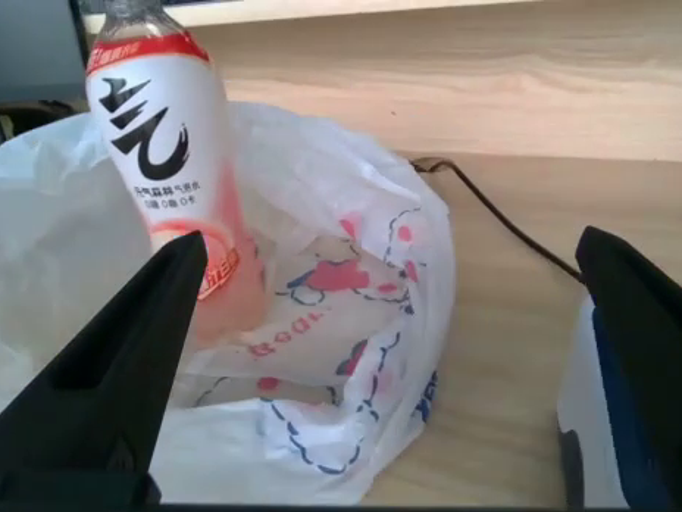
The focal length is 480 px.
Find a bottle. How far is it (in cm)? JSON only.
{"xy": [158, 100], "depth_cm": 22.9}
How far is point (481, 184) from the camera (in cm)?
50.6
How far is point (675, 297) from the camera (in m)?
0.093
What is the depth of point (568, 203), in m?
0.474
